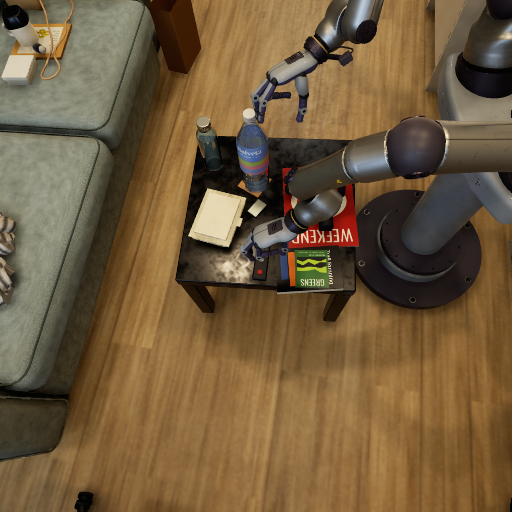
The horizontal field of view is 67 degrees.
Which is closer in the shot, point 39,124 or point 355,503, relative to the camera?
point 355,503

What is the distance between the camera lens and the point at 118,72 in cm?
155.1

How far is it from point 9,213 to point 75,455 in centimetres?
91.9

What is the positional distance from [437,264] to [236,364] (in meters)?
0.88

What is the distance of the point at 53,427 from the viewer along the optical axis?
52.55 inches

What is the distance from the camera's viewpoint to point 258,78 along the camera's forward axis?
6.872 feet

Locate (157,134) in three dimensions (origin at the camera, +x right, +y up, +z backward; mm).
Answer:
(-505, 624, -1995)

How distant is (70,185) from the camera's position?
135.2 cm

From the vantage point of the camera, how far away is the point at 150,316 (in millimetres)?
1643

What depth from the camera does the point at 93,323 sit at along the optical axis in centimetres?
164.6

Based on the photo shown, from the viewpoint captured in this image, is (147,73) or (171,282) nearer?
(171,282)

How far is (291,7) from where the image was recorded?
228.1 cm

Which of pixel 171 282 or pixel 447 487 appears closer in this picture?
pixel 447 487

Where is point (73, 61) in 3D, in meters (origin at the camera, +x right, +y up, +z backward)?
(-0.732, 0.780, -1.560)

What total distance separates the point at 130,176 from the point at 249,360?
0.99 meters

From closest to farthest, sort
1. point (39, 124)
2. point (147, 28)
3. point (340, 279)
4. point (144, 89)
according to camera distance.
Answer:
point (340, 279), point (39, 124), point (147, 28), point (144, 89)

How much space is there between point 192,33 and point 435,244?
163.4 cm

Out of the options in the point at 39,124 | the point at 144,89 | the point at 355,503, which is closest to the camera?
the point at 355,503

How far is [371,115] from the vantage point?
1962mm

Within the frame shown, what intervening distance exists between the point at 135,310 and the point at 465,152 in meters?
1.40

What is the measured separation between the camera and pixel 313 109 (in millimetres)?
1997

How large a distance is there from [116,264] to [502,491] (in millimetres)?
1714

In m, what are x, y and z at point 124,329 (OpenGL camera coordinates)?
(-0.551, -0.308, -1.629)
